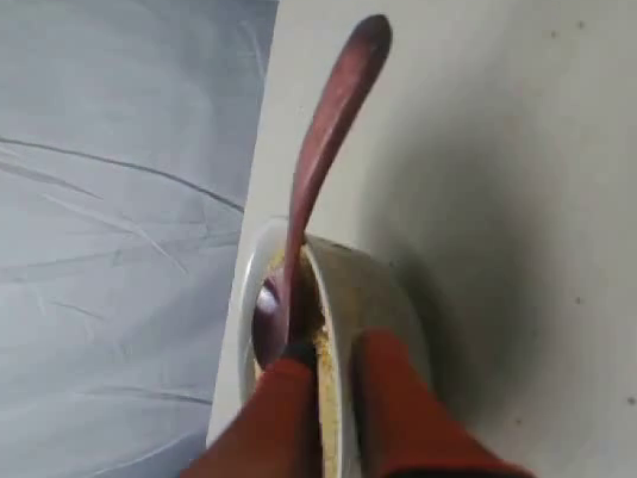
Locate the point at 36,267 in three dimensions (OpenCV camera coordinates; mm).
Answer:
(-283, 28, 601)

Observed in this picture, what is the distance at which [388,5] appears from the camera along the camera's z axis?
0.842 ft

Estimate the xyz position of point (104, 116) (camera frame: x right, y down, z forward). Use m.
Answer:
(-0.191, -0.110, 0.529)

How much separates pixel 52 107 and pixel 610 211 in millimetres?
483

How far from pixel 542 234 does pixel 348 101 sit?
0.07 metres

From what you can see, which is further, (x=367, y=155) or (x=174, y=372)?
(x=174, y=372)

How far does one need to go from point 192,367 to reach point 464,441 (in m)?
0.71

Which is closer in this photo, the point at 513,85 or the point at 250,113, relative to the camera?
the point at 513,85

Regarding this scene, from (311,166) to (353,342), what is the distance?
56 millimetres

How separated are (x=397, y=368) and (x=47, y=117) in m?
0.50

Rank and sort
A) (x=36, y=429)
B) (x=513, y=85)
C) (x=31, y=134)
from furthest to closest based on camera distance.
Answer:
(x=36, y=429) > (x=31, y=134) > (x=513, y=85)

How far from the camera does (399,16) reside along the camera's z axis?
9.76 inches

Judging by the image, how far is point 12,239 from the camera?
0.57 meters

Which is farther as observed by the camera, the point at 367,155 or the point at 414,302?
the point at 367,155

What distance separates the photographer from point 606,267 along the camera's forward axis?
0.494 feet

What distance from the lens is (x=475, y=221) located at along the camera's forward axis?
20.0 centimetres

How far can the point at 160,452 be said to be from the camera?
822 mm

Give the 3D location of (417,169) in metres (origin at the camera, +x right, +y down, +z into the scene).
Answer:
(0.040, -0.028, 0.234)

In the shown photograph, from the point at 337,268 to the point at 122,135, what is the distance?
16.24 inches

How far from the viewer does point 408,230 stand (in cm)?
24.1

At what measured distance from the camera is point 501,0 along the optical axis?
0.616ft

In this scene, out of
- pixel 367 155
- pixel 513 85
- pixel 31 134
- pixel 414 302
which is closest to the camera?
pixel 513 85

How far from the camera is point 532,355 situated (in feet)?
0.57
